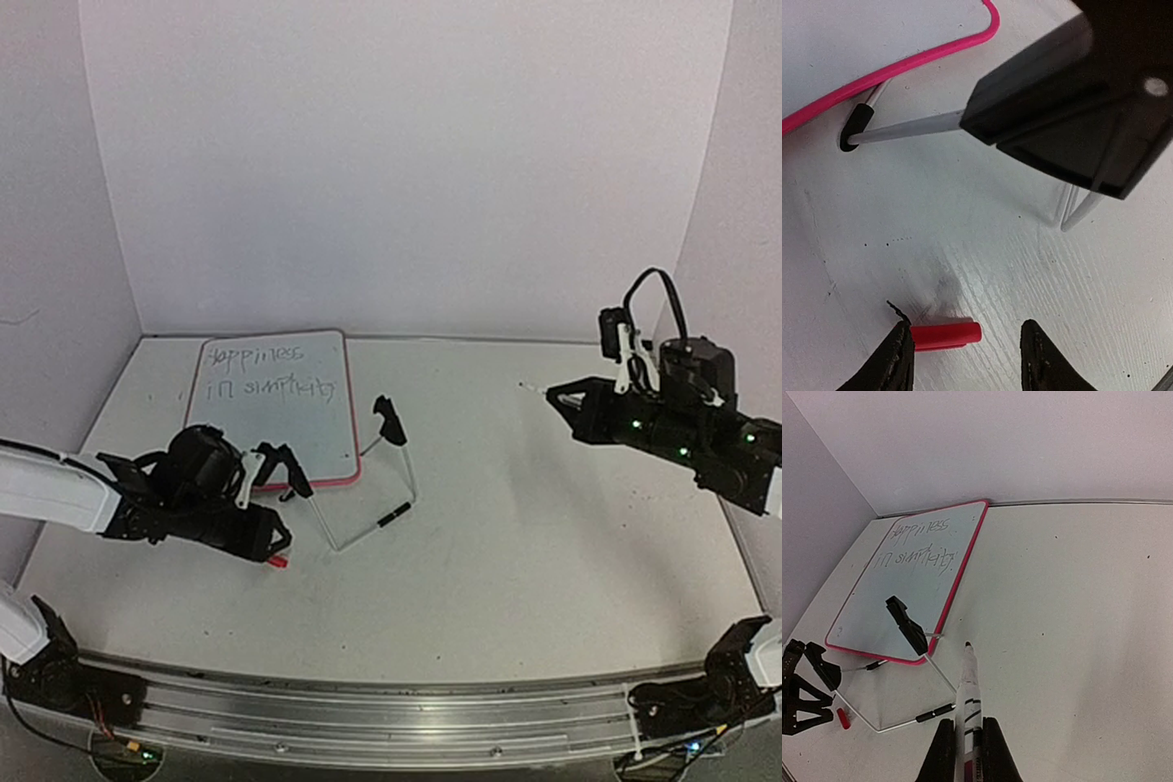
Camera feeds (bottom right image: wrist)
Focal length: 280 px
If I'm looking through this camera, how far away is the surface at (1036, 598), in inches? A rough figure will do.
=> 17 inches
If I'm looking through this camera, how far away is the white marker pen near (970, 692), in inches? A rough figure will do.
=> 4 inches
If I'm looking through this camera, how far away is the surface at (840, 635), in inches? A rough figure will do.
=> 22 inches
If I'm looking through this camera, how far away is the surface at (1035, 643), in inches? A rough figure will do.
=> 15 inches
